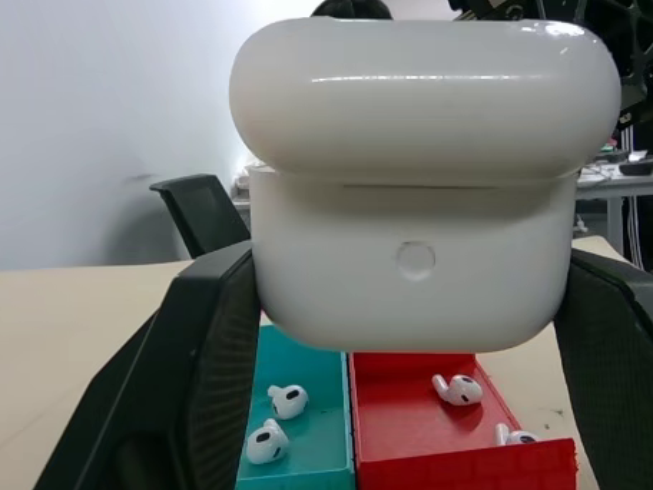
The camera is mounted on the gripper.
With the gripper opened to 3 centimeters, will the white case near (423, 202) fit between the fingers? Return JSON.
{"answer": false}
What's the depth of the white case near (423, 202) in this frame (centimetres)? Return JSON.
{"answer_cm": 8.3}
